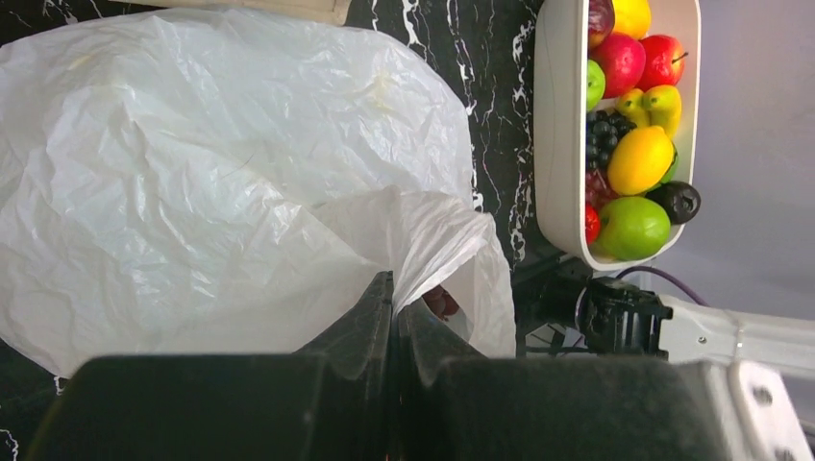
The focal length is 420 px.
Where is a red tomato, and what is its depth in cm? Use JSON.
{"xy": [592, 220], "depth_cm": 49.7}
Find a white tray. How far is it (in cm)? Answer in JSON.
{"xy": [561, 180], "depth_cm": 46.7}
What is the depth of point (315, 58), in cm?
25.9
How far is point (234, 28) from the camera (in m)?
0.229
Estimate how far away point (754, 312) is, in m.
0.612
